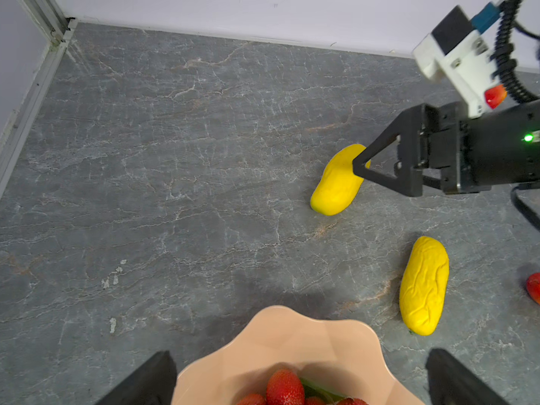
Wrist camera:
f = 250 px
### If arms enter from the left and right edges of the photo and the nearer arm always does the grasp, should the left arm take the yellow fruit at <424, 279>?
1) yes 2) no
2)

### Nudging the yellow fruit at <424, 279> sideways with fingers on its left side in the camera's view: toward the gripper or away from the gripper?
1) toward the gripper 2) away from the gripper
2)

